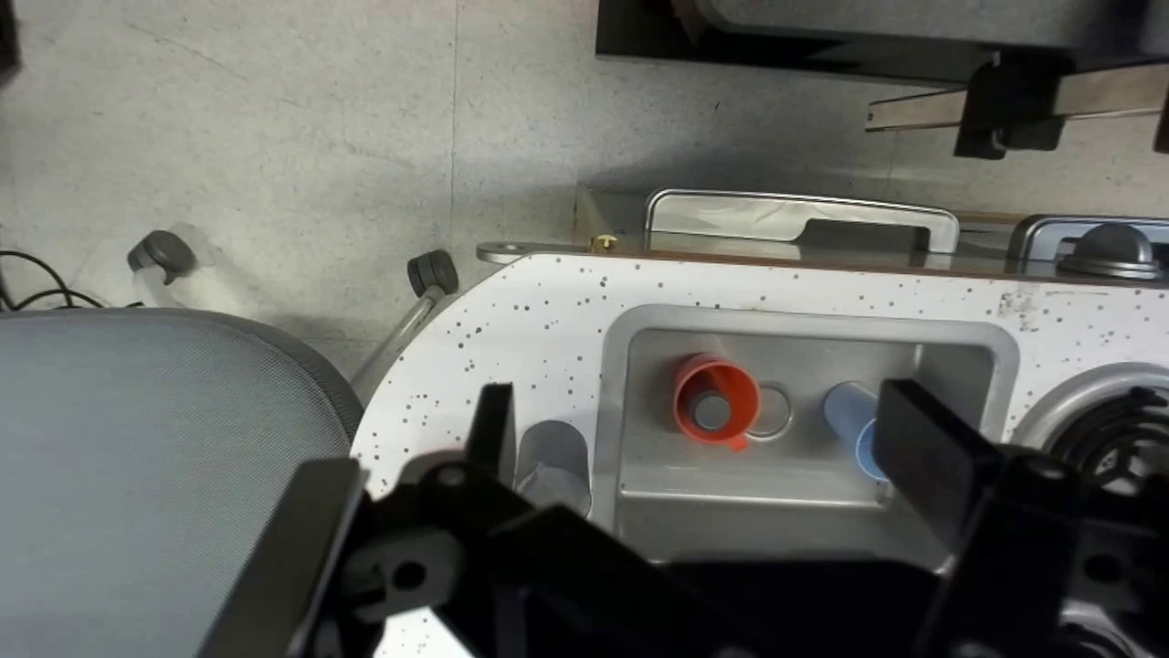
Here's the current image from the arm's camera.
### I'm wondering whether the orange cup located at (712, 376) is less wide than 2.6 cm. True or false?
False.

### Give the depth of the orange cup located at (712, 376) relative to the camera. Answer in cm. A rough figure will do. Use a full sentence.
From the lens, the orange cup located at (712, 376) is about 45 cm away.

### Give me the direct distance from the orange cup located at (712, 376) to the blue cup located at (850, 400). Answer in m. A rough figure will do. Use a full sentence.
Between the orange cup located at (712, 376) and the blue cup located at (850, 400), the distance is 0.10 m.

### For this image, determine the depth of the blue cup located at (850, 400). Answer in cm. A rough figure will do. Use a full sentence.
The camera is separated from the blue cup located at (850, 400) by 46 cm.

